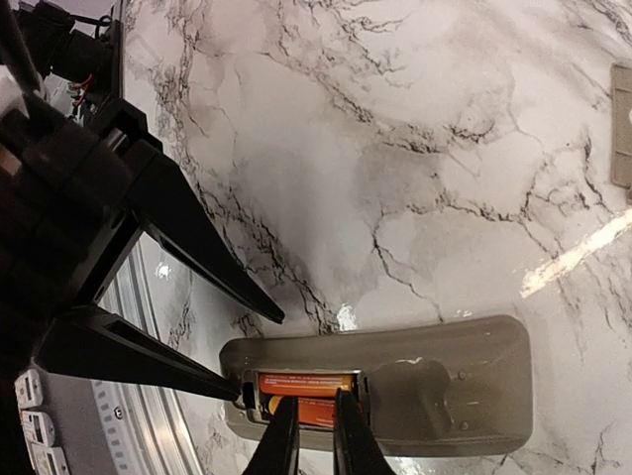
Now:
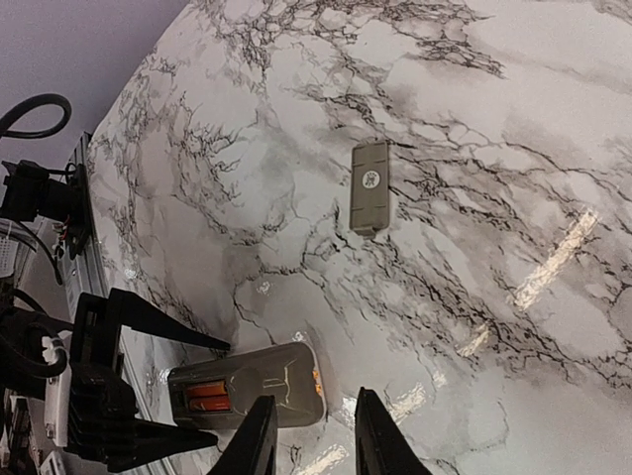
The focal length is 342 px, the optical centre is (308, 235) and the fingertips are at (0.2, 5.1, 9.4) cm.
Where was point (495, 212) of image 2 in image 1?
out of view
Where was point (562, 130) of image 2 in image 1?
out of view
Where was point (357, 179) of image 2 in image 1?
[620, 110]
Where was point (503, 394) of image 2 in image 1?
out of view
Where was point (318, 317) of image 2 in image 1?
[537, 305]
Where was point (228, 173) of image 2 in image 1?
[378, 34]
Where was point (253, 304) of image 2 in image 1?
[414, 255]
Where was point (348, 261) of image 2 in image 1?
[600, 228]
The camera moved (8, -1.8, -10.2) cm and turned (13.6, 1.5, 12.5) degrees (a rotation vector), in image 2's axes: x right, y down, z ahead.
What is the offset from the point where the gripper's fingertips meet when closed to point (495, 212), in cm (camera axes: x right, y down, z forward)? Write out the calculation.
In image 1: out of view, so can't triangulate
Estimated depth ≈ 15.8 cm
Right of the camera ≈ 9.7 cm
Down from the camera ≈ -1.2 cm
Offset = (right, down, depth) - fingertips = (9.7, -1.2, 15.8) - (0.2, 5.1, 9.4) = (9.5, -6.3, 6.4) cm
Between the fingers? no
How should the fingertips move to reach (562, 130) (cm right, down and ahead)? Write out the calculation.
In image 1: out of view, so can't triangulate
Estimated depth ≈ 14.4 cm
Right of the camera ≈ 13.8 cm
Down from the camera ≈ -5.7 cm
Offset = (right, down, depth) - fingertips = (13.8, -5.7, 14.4) - (0.2, 5.1, 9.4) = (13.6, -10.8, 5.0) cm
Between the fingers? no
